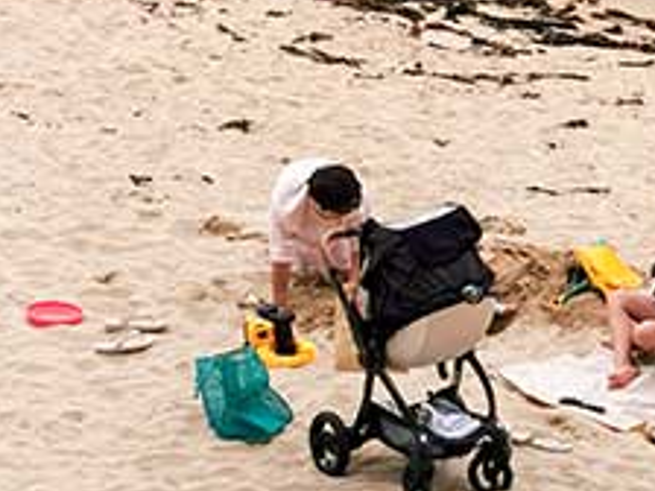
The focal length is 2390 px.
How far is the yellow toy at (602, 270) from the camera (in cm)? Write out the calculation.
Opposite edges: (579, 245), (632, 290)
Physical span ≈ 32.3 cm
Apparent span = √((632 − 579)² + (290 − 245)²) = 70 px
Distance = focal length × physical span / apparent span = 2390 × 32.3 / 70 = 1102.8 cm
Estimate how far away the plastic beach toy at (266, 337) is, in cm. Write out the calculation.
Opposite edges: (243, 321), (314, 363)
Physical span ≈ 35.5 cm
Apparent span = √((314 − 243)² + (363 − 321)²) = 82 px
Distance = focal length × physical span / apparent span = 2390 × 35.5 / 82 = 1034.7 cm
